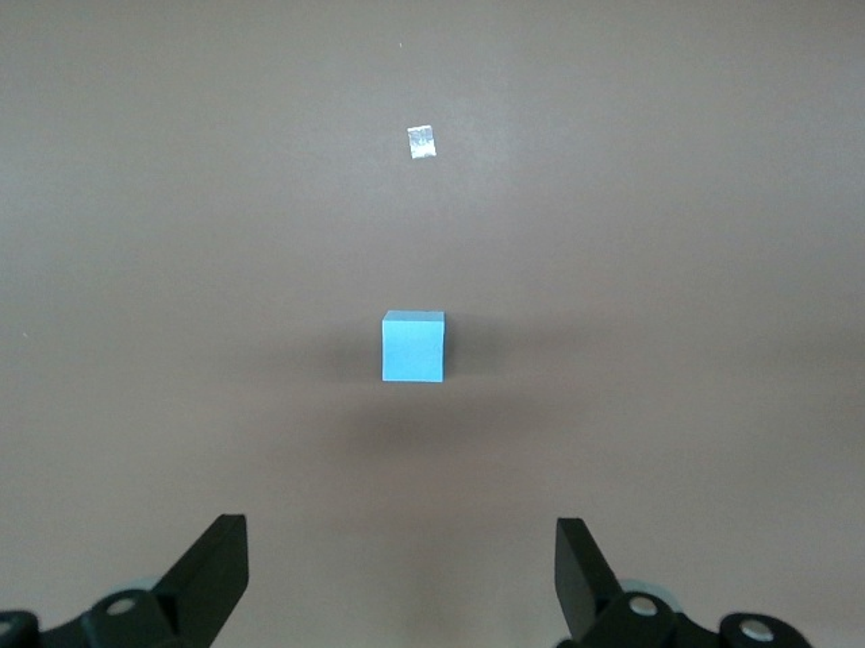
jaw tip to the blue block distance	35 cm
